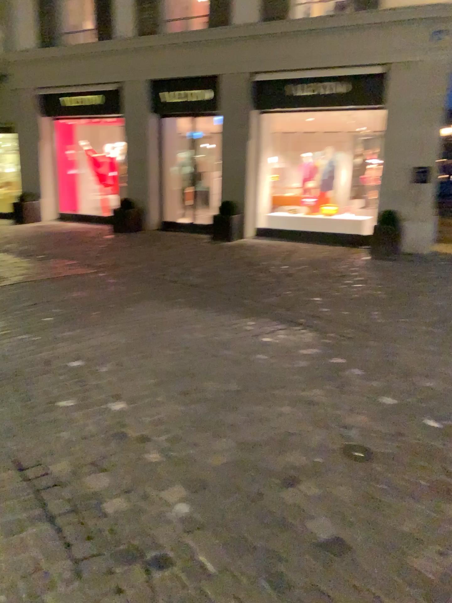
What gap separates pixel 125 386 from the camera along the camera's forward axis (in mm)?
3066

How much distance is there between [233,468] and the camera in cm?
222

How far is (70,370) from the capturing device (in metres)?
3.31

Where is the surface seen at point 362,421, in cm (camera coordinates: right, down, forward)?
(74, 68, 268)

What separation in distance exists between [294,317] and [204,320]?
84 cm

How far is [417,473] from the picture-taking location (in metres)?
2.22

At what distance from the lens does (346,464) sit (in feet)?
7.47

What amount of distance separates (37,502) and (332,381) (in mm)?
1894

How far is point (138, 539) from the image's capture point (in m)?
1.81

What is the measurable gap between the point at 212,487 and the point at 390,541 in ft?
2.36

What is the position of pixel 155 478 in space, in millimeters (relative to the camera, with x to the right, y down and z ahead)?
(-302, 795, 2158)

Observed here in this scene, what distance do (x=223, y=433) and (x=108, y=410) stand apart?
0.69 metres

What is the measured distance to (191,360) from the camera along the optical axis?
11.4 ft

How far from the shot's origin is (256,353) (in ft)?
12.0

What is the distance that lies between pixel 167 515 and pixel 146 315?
2756mm

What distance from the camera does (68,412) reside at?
9.02ft

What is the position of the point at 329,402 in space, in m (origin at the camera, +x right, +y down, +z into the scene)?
(0.61, 0.63, 2.90)

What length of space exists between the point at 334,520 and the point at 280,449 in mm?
512

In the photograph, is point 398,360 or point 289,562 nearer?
point 289,562
